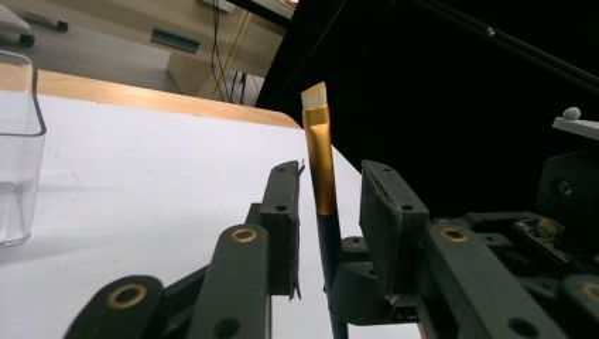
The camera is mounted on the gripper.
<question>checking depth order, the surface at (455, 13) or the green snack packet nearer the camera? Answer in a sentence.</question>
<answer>This image doesn't seem to have a green snack packet in it.</answer>
